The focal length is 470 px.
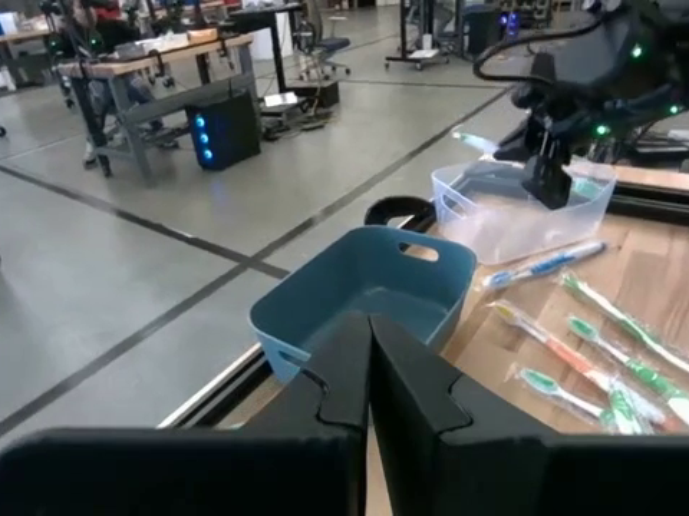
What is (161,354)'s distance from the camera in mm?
1774

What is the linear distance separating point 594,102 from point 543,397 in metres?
0.272

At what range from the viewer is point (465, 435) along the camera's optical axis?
57 millimetres

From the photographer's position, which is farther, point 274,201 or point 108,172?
point 108,172

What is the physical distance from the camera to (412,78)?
545.3 centimetres

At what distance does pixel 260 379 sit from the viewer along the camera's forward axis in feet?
1.435

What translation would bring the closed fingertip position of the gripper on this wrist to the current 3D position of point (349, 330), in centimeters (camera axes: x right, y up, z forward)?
(-0.5, 0.5, -1.6)

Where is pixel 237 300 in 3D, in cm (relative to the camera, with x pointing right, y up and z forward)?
(-47.4, -18.7, 203.9)

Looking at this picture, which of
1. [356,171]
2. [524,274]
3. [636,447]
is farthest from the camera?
[356,171]

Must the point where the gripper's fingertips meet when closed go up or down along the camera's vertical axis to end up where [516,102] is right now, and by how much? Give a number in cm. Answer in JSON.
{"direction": "up", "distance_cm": 17.5}

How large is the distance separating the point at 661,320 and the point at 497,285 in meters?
0.157

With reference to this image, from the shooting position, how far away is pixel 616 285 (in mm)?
519

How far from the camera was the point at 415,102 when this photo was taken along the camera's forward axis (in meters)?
4.665

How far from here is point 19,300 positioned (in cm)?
220.3

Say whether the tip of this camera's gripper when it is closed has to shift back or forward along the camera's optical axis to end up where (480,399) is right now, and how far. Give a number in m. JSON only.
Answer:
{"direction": "back", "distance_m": 0.043}

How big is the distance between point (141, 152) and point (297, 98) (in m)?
1.923

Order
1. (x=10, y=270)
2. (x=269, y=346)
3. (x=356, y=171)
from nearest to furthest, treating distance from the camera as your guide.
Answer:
(x=269, y=346)
(x=10, y=270)
(x=356, y=171)

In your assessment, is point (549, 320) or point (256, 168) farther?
point (256, 168)

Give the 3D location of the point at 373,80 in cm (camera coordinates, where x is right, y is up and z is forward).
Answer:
(34.3, 210.6, 555.4)

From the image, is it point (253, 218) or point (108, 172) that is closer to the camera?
point (253, 218)

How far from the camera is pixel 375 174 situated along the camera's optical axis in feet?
10.420

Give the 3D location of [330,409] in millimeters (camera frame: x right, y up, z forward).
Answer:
(-2, -21, 63)

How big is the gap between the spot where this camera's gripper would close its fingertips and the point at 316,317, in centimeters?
37.6

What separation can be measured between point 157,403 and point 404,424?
168.3 centimetres

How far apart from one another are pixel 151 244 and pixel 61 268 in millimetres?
482

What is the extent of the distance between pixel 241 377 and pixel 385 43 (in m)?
6.732

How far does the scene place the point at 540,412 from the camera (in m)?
0.385
